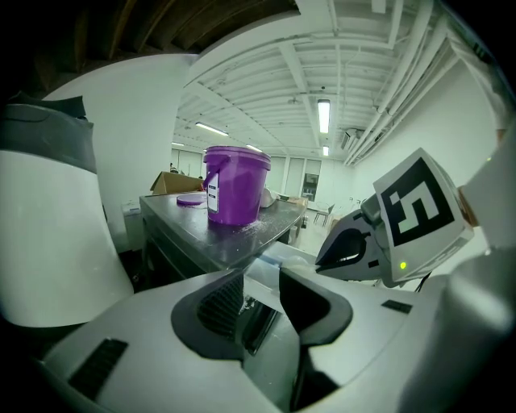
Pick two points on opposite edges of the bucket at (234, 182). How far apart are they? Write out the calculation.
True span ≈ 14.0 cm
Opposite edges: (203, 184), (263, 186)
Apparent span = √((263 - 203)² + (186 - 184)²) = 60 px
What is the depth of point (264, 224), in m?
0.295
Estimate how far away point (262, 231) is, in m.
0.257
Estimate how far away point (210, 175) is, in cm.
24.4
